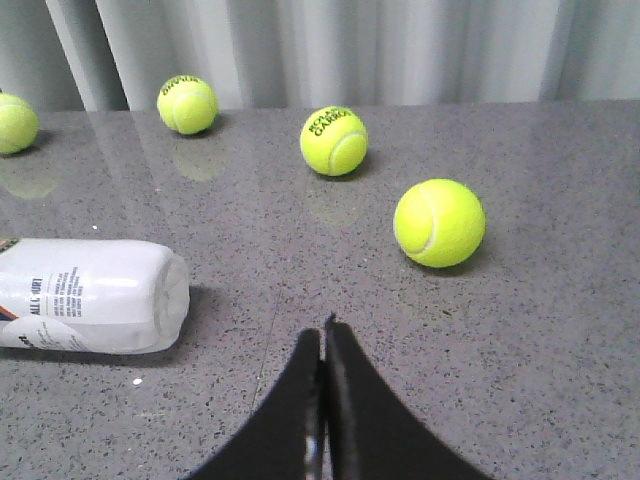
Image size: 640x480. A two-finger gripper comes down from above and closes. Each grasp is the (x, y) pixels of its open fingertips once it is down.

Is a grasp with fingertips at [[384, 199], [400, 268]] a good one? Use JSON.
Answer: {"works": false, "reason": "slips"}

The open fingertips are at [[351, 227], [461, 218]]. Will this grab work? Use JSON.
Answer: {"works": false, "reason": "finger_hits_object"}

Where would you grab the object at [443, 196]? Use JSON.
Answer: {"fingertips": [[384, 229], [497, 223]]}

